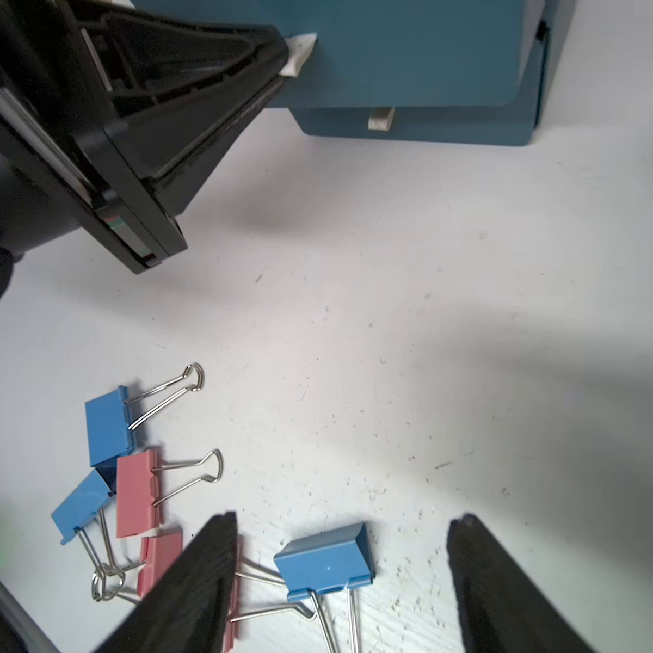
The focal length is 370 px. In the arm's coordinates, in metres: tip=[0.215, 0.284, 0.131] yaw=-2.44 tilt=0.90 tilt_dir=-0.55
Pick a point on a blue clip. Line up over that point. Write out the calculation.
Blue clip: pixel (324, 561)
Spot straight below the gripper: (422, 506)
Error right in the image ≈ -0.052 m
Error up in the image ≈ -0.028 m
Image right, in the arm's axes = (cos(yaw), sin(yaw)) = (cos(-2.44), sin(-2.44)) = (-0.764, -0.645)
Image up, in the arm's axes = (-sin(yaw), cos(yaw)) = (0.645, -0.764)
Move = error right * image right + error up * image up = -0.052 * (-0.764, -0.645) + (-0.028) * (0.645, -0.764) = (0.022, 0.055) m
Goal = tip + move = (0.215, 0.284) + (0.022, 0.055) = (0.237, 0.339) m
Distance to move = sqrt(0.022^2 + 0.055^2) = 0.059 m
Lined up before moving (within 0.02 m)? 0.059 >= 0.02, so no
